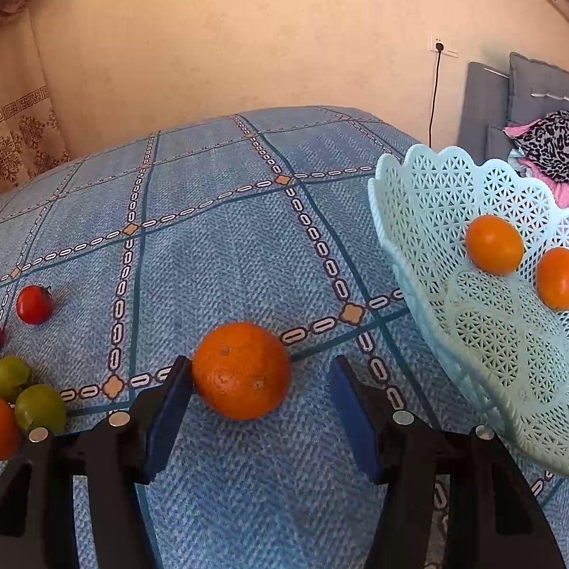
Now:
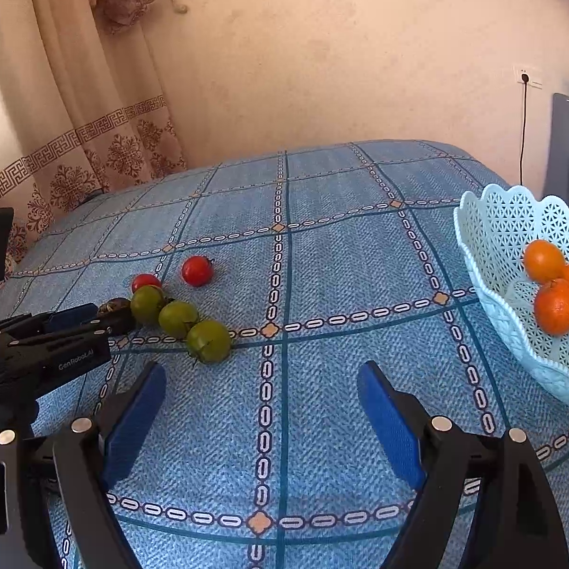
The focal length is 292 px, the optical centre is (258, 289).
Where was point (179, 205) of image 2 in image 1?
[35, 212]
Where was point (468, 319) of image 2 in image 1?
[395, 342]
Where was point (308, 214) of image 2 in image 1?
[168, 205]
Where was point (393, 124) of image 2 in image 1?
[289, 96]
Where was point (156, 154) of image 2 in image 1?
[39, 151]
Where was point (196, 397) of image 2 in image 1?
hidden
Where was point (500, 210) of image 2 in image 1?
[430, 179]
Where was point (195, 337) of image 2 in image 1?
[21, 411]
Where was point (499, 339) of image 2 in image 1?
[443, 369]
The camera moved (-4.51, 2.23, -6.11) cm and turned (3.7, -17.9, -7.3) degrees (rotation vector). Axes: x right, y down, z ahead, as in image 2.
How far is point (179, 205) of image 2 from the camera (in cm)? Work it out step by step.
Match in image 1: (35, 212)
Lens distortion: too large to triangulate
Depth by eye ≈ 39.4 cm
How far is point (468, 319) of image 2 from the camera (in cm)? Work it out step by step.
Match in image 1: (395, 342)
Lens distortion: too large to triangulate
Depth by eye ≈ 15.9 cm
